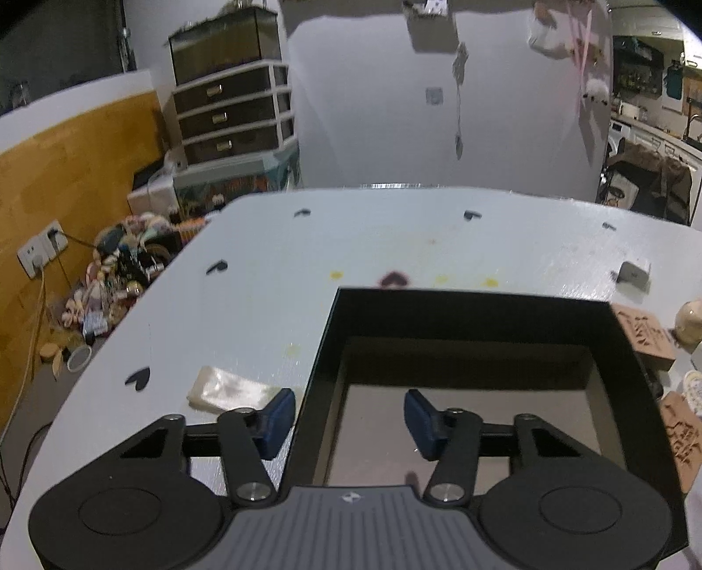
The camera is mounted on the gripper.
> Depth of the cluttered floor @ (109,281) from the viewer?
About 64.9 centimetres
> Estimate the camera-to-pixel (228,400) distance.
About 23.3 centimetres
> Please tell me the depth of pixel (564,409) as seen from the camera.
About 19.2 centimetres
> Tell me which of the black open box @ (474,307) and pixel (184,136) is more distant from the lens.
Pixel (184,136)
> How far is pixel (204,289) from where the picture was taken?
About 35.0 centimetres
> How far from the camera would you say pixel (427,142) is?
About 95.7 centimetres
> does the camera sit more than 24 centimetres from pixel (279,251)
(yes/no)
Yes
